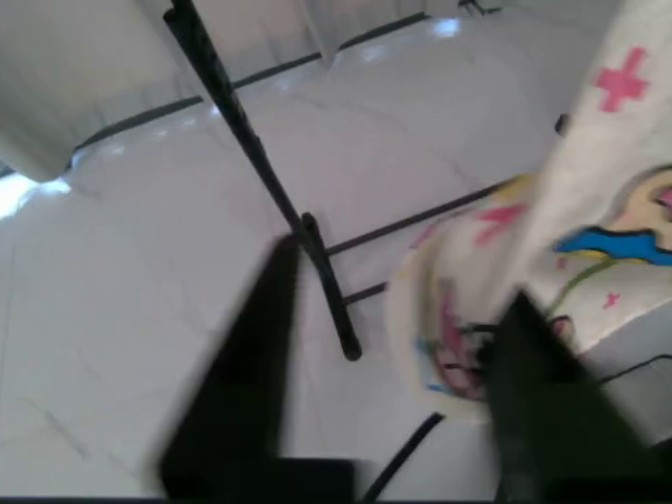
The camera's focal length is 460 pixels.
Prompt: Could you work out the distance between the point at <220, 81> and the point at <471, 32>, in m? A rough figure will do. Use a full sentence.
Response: The estimated distance from the point at <471, 32> to the point at <220, 81> is 1.13 m.

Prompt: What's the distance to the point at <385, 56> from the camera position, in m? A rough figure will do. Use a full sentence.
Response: The point at <385, 56> sits 1.45 m from the camera.

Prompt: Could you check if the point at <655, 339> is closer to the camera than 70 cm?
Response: nope

